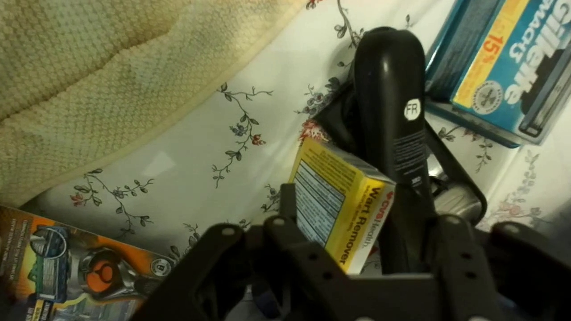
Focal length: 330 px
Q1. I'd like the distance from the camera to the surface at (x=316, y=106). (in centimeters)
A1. The surface at (x=316, y=106) sits about 23.4 centimeters away.

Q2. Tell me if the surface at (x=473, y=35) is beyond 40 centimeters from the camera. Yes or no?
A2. no

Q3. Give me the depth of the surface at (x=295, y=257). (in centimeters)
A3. I'd say 9.5 centimeters.

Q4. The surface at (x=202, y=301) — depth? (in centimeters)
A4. I'd say 8.6 centimeters.

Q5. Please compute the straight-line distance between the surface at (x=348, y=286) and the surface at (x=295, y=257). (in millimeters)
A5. roughly 20 millimeters

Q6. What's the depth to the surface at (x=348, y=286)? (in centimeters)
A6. That's 8.0 centimeters.

